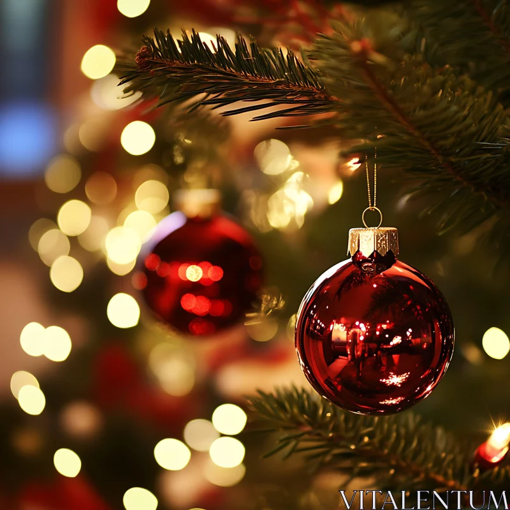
What is the real-world size of the ornament gold cap at <373, 241> at its longest? A rough figure will do. about 19 millimetres
open gripper how much for the red christmas ornament at <373, 329>? A rough figure will do. about 59 millimetres
Tell me the width of the gold hanging cord at <375, 191> in the real world. A rough figure will do. about 4 millimetres
What depth does the camera see the red christmas ornament at <373, 329> at? A rough figure will do. about 327 millimetres
